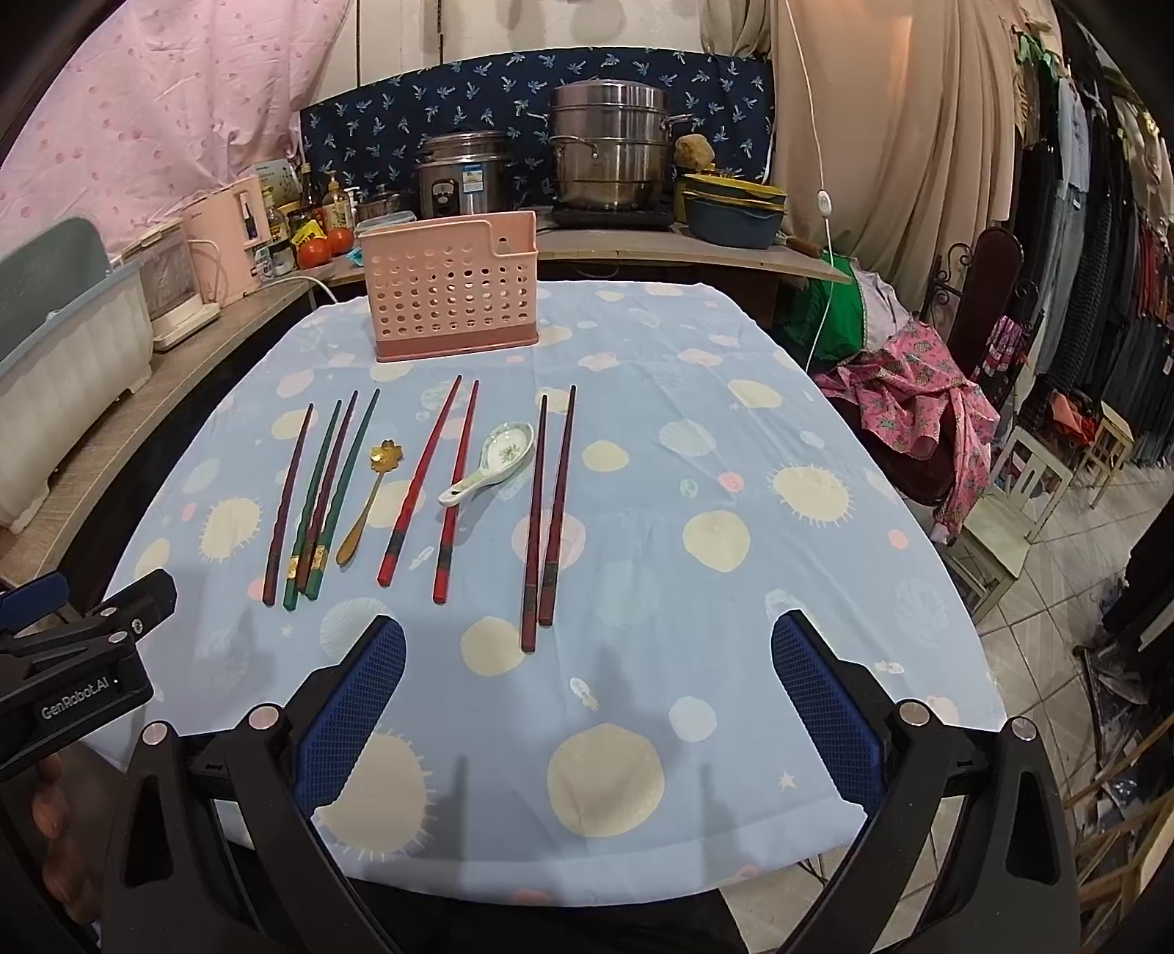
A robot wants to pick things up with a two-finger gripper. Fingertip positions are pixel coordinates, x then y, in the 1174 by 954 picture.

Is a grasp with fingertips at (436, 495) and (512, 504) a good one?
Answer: Yes

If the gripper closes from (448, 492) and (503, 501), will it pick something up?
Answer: Yes

